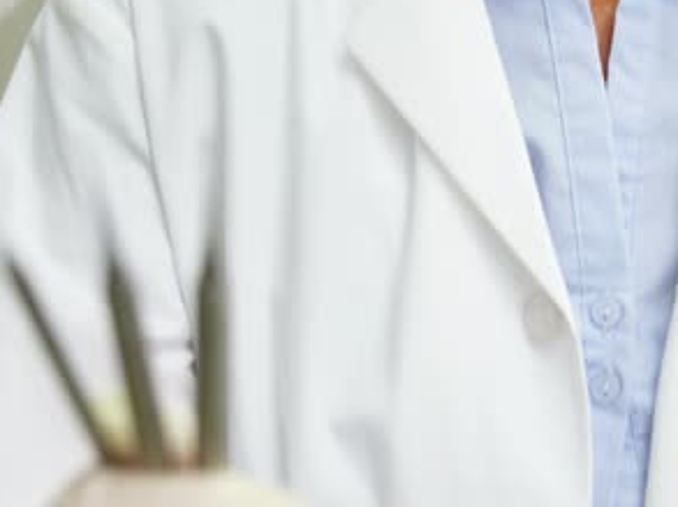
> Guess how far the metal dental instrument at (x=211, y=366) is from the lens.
Around 77.8 centimeters.
